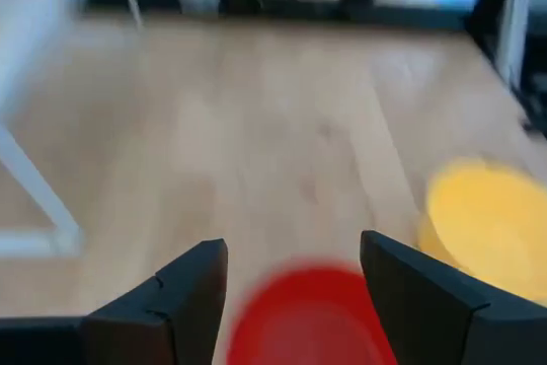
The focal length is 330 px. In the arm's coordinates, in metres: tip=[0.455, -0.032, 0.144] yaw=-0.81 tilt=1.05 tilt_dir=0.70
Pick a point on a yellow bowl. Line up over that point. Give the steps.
Yellow bowl: pixel (496, 228)
Spot straight below the gripper: (257, 349)
Offset right in the picture ~ 0.210 m
Offset up in the picture ~ 0.100 m
Picture right, in the arm's axes = (cos(yaw), sin(yaw)) = (cos(-0.81), sin(-0.81)) = (0.689, -0.724)
Picture up, in the arm's axes = (-sin(yaw), cos(yaw)) = (0.724, 0.689)
Move = offset right * picture right + offset up * picture up = 0.210 * (0.689, -0.724) + 0.100 * (0.724, 0.689) = (0.217, -0.083) m
New position = tip + move = (0.455, -0.032) + (0.217, -0.083) = (0.672, -0.115) m
Length of the move = sqrt(0.217**2 + (-0.083)**2) = 0.232 m
Already lined up (within 0.02 m)? 0.232 >= 0.02, so no
